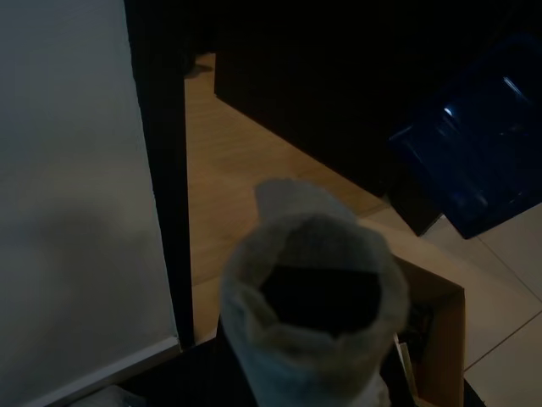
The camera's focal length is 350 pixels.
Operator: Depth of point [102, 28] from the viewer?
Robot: It's roughly 20.8 centimeters from the lens.
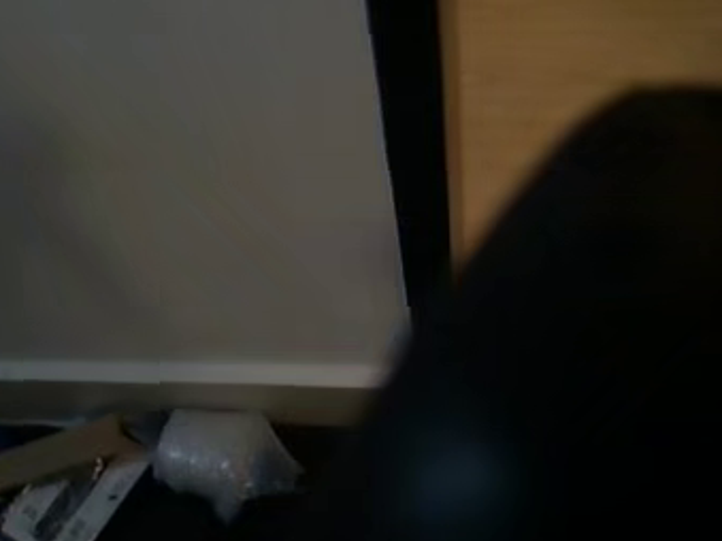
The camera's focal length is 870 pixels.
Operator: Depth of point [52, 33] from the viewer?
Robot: It's roughly 40.5 centimeters from the lens.
